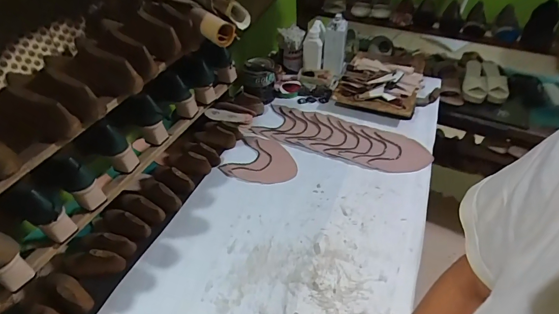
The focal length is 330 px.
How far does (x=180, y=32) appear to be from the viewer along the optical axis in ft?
2.696

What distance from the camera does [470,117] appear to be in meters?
1.317

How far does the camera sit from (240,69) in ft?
3.631

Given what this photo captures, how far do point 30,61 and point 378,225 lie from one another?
0.957 meters

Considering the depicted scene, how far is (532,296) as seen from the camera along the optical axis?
0.227 metres

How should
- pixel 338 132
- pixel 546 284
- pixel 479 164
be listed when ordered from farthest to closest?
pixel 479 164
pixel 338 132
pixel 546 284

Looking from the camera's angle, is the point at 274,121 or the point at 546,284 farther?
the point at 274,121

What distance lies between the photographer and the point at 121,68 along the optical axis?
66.5 cm

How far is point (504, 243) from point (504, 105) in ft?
4.186

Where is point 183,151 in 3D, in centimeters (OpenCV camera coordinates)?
(-27.6, -1.5, 95.3)

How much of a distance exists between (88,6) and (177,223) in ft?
2.162

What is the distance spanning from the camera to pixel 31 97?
1.831 ft

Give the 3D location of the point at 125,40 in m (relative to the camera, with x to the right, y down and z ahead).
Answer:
(-0.318, -0.239, 0.683)

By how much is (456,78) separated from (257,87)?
35.68 inches

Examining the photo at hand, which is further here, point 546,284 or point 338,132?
point 338,132

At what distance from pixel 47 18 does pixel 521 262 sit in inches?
41.49

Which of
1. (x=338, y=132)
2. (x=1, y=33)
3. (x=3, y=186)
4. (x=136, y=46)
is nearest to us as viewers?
(x=3, y=186)

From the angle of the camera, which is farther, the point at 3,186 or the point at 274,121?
the point at 274,121

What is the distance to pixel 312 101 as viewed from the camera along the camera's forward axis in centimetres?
115.6

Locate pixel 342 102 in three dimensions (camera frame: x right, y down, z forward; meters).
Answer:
(0.210, -0.180, 1.105)

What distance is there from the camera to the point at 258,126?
1.061m

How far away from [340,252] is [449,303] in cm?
35.2

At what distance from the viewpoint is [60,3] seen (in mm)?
847
